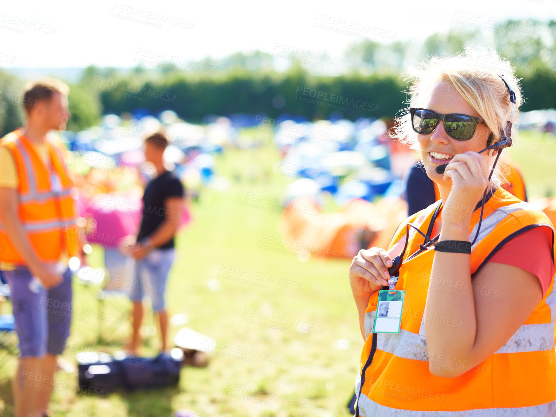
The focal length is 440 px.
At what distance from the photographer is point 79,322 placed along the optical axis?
570 centimetres

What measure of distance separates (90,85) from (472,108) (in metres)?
54.6

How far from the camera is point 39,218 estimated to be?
10.6ft

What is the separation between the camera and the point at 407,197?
2532 mm

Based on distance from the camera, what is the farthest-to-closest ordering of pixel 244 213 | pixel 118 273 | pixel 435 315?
pixel 244 213 > pixel 118 273 > pixel 435 315

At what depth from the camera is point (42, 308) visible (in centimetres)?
309

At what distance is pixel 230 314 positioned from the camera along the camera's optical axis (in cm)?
626

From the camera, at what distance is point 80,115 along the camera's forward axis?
138 ft

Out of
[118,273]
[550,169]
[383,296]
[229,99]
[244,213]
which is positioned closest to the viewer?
[383,296]

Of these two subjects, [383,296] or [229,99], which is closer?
[383,296]

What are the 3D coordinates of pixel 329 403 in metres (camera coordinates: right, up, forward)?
(0.45, -1.72, 3.91)

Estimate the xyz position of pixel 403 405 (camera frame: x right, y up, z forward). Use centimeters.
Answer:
(40, -62, 139)

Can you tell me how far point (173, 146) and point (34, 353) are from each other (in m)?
22.5

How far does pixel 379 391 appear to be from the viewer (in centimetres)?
145

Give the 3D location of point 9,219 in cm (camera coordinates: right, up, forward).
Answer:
(-182, -8, 301)

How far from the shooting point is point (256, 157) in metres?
29.5

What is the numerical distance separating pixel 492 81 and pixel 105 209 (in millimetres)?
5811

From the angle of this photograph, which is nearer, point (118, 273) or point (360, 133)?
point (118, 273)

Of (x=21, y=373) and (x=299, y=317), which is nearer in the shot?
(x=21, y=373)

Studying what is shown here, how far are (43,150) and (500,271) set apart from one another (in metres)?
3.24

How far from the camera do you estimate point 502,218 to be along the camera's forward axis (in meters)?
1.30

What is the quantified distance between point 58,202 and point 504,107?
3102mm

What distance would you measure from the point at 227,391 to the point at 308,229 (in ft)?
23.7
